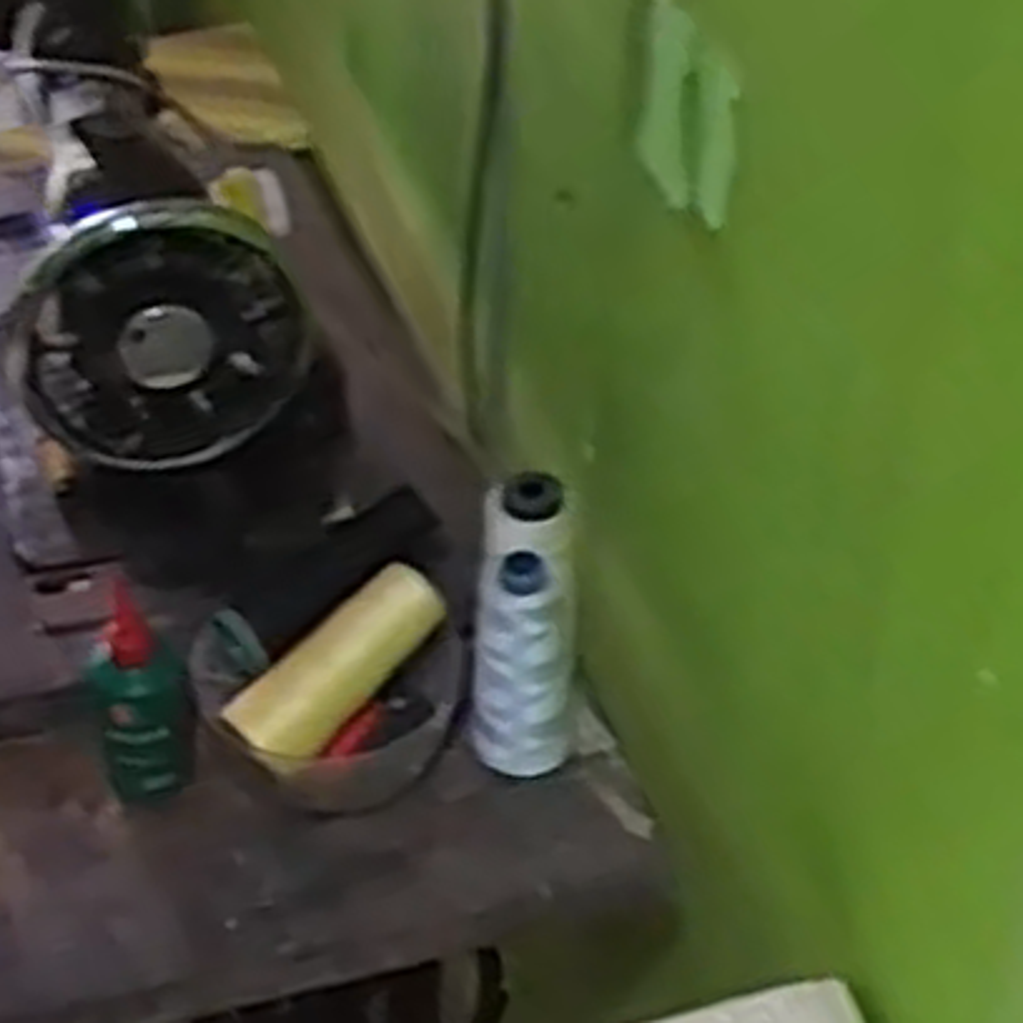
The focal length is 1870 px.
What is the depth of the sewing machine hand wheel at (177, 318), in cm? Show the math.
Edges: (8, 334), (310, 334)
Physical span: about 13.9 cm
Span in the image = 310 - 8 = 302 px
Distance = focal length * physical span / span in the image = 1870 * 13.9 / 302 = 86.1 cm
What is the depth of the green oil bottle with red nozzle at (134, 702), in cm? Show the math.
Edges: (114, 576), (162, 796)
Physical span: about 10.0 cm
Span in the image = sqrt((162 - 114)^2 + (796 - 576)^2) = 225 px
Distance = focal length * physical span / span in the image = 1870 * 10.0 / 225 = 83.1 cm
